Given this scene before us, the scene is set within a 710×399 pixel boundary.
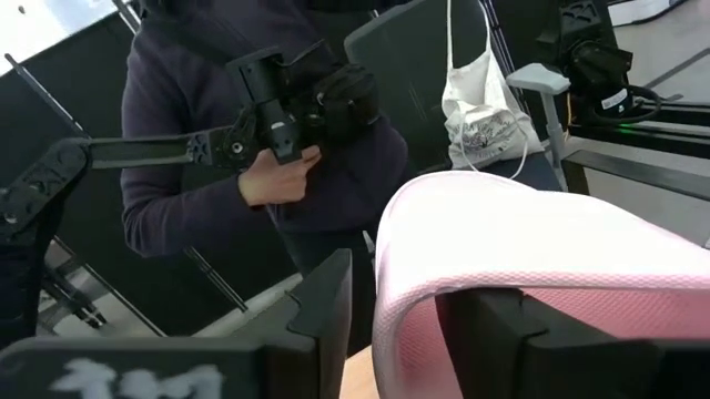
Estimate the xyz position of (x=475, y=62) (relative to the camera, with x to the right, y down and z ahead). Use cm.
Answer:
(37.1, -44.0, 111.7)

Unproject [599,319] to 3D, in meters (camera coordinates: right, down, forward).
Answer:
(0.081, 0.039, 0.118)

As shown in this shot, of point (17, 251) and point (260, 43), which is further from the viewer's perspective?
point (260, 43)

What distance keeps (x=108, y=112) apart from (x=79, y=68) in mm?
226

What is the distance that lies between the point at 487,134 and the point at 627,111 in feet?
1.970

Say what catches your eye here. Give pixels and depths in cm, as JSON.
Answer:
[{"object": "person", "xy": [281, 181], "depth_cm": 48.6}]

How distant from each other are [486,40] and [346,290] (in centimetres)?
123.4

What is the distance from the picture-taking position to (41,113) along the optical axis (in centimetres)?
169.2

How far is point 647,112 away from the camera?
46.6 cm

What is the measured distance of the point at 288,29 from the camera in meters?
0.594

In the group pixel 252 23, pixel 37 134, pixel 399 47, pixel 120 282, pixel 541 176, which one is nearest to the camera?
pixel 252 23

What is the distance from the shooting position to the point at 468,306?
0.079 metres

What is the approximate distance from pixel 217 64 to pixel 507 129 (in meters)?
0.824

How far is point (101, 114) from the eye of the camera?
1.742 meters

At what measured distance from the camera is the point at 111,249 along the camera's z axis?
2.055 m

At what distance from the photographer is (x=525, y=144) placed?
104.9 cm

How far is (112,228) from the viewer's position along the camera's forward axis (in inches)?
79.73
